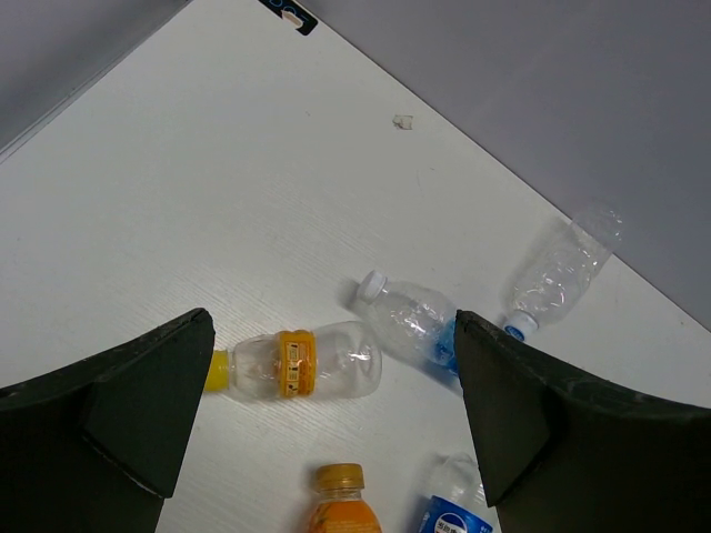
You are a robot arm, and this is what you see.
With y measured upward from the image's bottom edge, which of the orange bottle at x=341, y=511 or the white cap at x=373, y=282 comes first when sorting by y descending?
the white cap
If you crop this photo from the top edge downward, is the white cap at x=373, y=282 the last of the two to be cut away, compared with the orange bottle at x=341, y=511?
no
